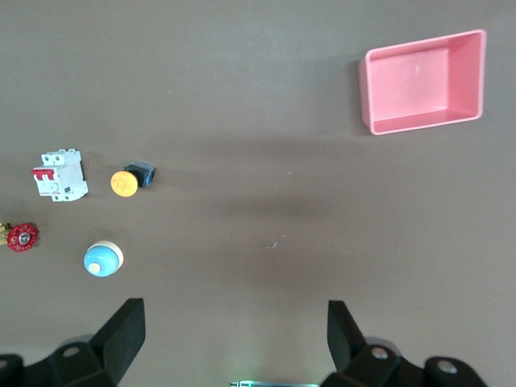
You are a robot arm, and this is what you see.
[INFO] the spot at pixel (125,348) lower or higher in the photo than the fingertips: lower
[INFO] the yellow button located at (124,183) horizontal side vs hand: left
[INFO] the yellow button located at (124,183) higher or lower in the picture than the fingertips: higher
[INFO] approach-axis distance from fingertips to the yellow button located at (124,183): 29.7 centimeters
